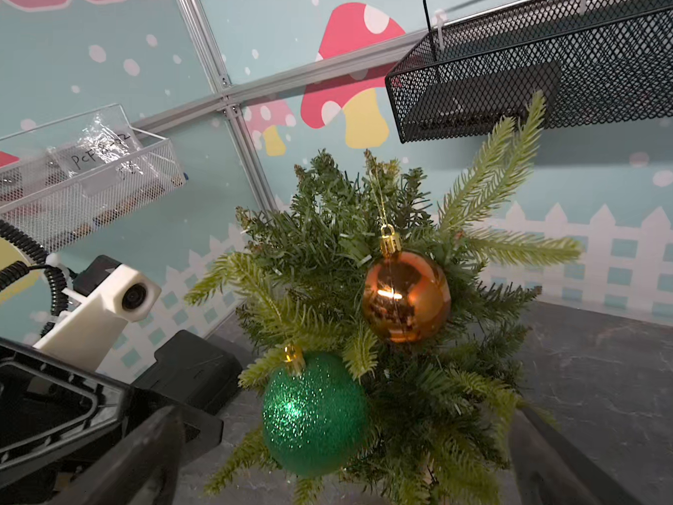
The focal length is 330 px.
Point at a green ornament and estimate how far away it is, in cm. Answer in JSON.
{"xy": [313, 404], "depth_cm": 16.7}
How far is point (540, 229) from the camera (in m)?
0.574
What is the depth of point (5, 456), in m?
0.145
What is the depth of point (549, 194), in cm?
53.8
